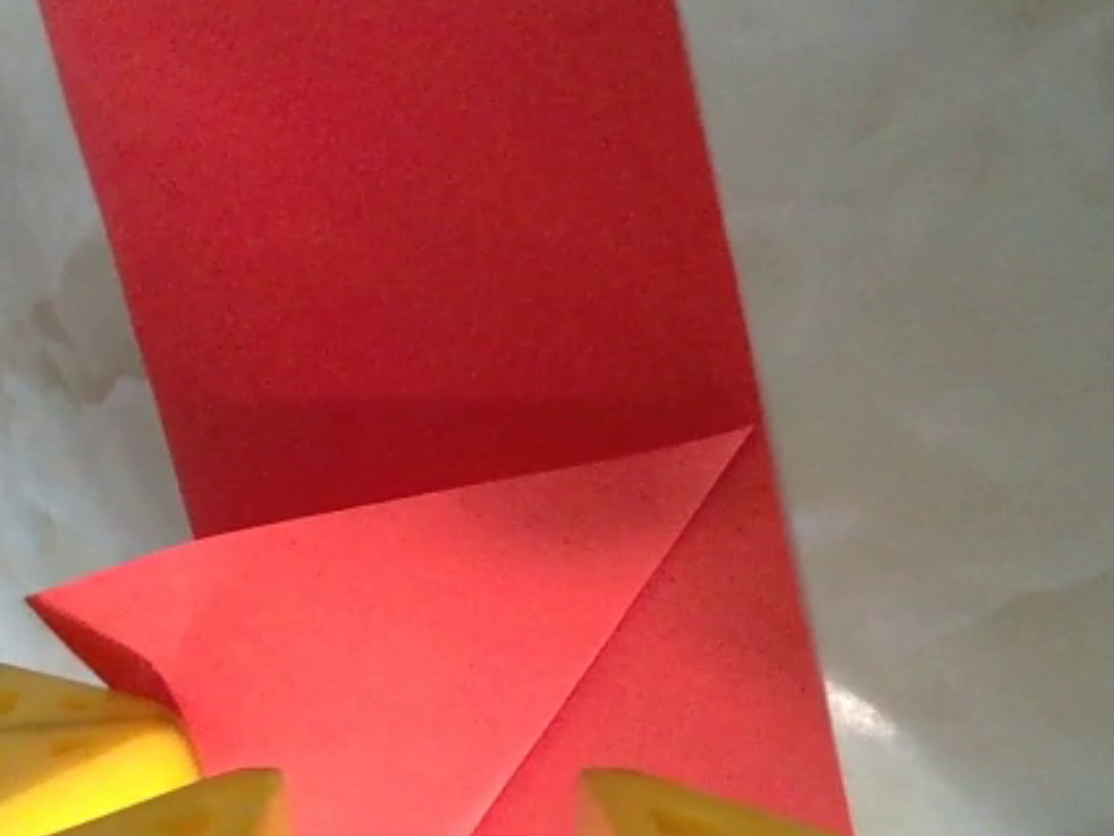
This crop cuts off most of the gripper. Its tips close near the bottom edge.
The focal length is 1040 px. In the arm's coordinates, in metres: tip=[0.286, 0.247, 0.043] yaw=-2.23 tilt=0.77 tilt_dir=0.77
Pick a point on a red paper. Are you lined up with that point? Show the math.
Red paper: at (431, 656)
Where the gripper would land if lowered vertically: (638, 670)
Gap right in the image ≈ -0.027 m
Gap up in the image ≈ -0.009 m
Image right, in the arm's axes = (cos(yaw), sin(yaw)) = (cos(-2.23), sin(-2.23)) = (-0.612, -0.790)
Image up, in the arm's axes = (-sin(yaw), cos(yaw)) = (0.790, -0.612)
Move = gap right · image right + gap up · image up = -0.027 · (-0.612, -0.790) + (-0.009) · (0.790, -0.612) = (0.009, 0.027) m
Goal = tip + move = (0.286, 0.247) + (0.009, 0.027) = (0.295, 0.274) m
Distance to move = √(0.009² + 0.027²) = 0.028 m
Lined up (within 0.02 m)? 0.028 ≥ 0.02, so no
